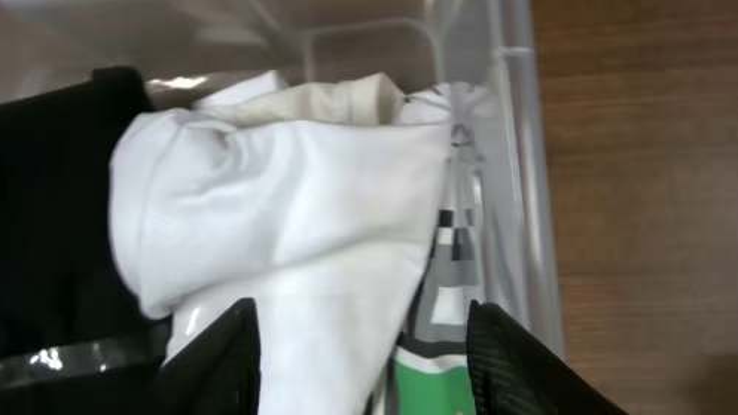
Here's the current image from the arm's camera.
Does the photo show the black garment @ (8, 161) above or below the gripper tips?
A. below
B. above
B.
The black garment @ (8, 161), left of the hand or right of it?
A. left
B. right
A.
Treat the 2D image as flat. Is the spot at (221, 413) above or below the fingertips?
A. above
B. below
B.
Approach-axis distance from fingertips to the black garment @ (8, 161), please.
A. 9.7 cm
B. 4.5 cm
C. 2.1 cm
A.
